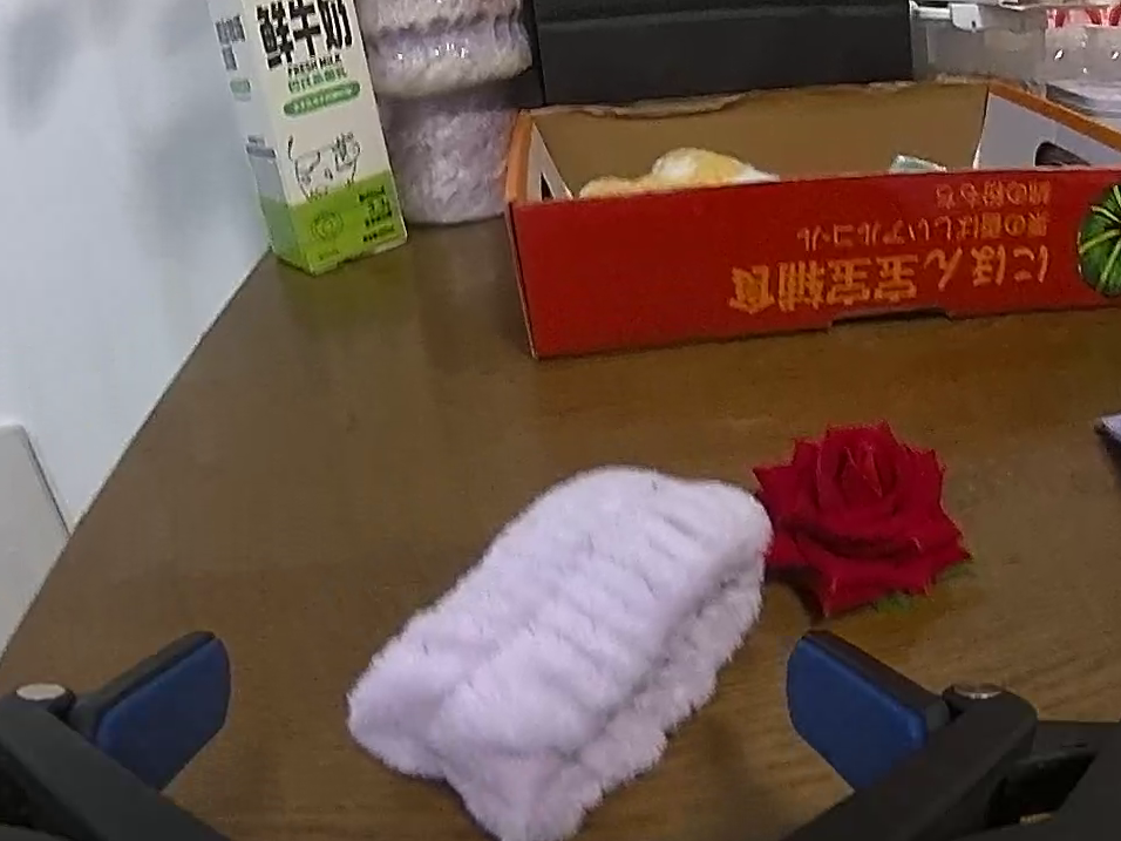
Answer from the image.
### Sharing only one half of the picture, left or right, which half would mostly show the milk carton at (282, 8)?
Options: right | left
left

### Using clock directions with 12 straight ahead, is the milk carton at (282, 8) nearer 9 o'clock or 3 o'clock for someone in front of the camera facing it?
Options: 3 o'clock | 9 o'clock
3 o'clock

